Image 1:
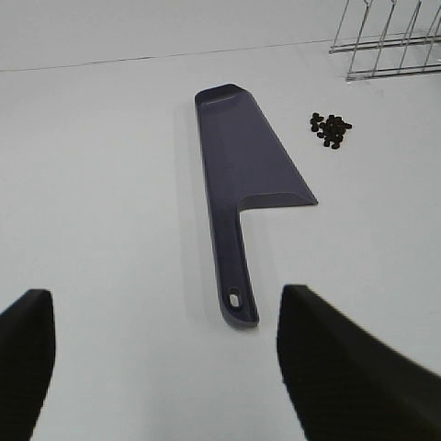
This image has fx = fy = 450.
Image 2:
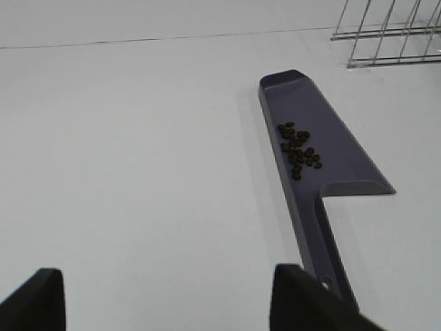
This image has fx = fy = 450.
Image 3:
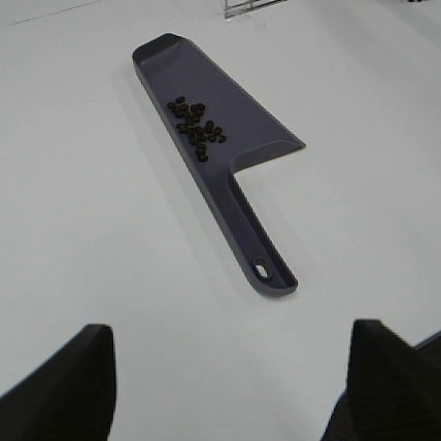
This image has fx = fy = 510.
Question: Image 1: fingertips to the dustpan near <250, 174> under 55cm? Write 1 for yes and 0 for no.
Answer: 1

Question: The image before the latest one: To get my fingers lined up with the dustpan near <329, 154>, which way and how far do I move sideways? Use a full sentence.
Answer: The lateral offset of the dustpan near <329, 154> from the gripper fingertips is 16.5cm right.

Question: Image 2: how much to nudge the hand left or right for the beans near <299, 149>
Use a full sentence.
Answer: The TCP must translate sideways to align with the beans near <299, 149>, by 13.6cm right.

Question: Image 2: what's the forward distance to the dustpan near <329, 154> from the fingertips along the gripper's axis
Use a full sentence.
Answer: The approach-axis offset between the TCP and the dustpan near <329, 154> is 31.4cm.

